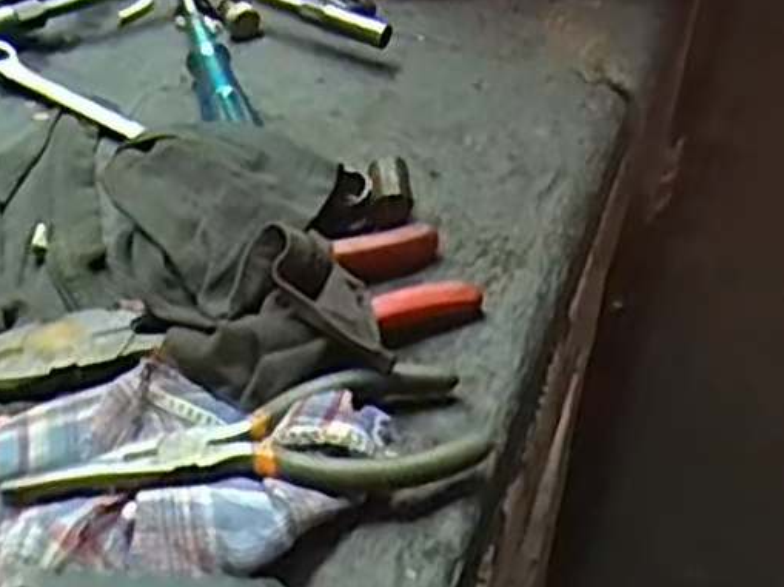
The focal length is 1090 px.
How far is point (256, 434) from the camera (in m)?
0.36
